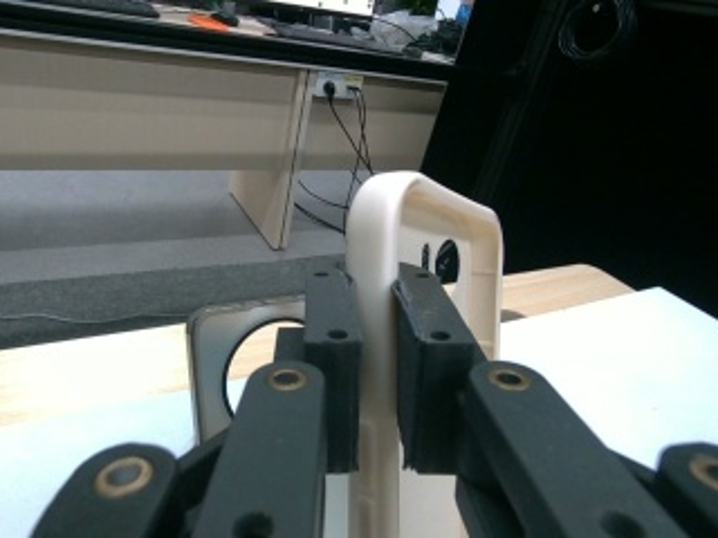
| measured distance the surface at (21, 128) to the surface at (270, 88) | 0.7 metres |
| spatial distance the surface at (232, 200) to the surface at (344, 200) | 0.5 metres |
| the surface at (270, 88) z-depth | 1.5 metres |
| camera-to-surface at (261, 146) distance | 1.6 metres |
